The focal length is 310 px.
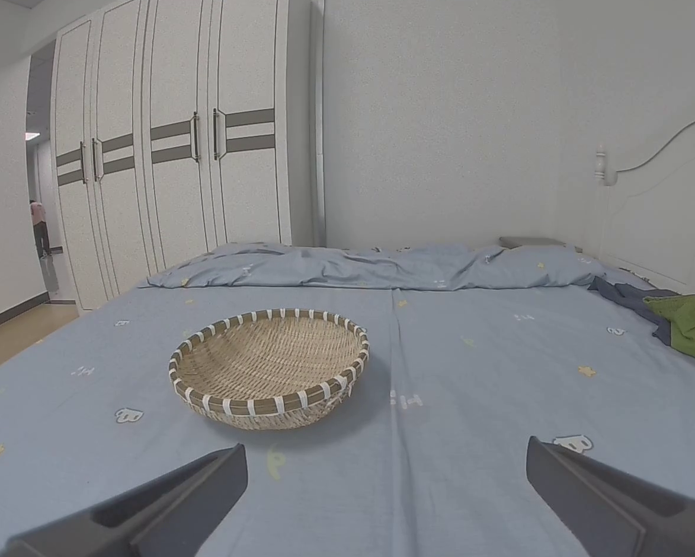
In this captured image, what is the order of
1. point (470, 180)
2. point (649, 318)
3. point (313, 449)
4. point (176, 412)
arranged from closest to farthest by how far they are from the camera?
point (313, 449), point (176, 412), point (649, 318), point (470, 180)

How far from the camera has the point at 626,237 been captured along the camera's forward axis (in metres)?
1.028

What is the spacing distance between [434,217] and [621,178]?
1.085 m

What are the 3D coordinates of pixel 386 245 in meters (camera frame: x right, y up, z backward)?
(0.249, 0.211, -1.956)

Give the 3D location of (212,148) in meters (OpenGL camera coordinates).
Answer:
(-0.654, 0.620, -1.377)

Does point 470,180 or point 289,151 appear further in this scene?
point 470,180

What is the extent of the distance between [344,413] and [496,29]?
228.4 centimetres

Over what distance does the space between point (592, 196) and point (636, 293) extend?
89.9 cm

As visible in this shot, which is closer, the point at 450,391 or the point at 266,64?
the point at 450,391

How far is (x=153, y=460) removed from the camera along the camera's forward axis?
0.994 ft

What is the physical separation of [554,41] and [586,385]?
2.270 meters

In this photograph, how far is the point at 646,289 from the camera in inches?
30.61

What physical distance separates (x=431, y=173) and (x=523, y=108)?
0.764 m

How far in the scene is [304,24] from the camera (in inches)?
57.95

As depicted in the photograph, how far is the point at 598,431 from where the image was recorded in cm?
28.8

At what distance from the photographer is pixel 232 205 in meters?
1.450

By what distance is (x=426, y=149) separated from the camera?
1.779 m

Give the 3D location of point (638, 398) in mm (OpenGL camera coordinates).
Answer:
(445, -183, -326)

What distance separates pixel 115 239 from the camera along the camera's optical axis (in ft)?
5.092

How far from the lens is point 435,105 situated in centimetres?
170.0

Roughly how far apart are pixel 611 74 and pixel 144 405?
2088 mm

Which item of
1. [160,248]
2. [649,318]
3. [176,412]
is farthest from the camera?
[160,248]

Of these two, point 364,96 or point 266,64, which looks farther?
point 364,96
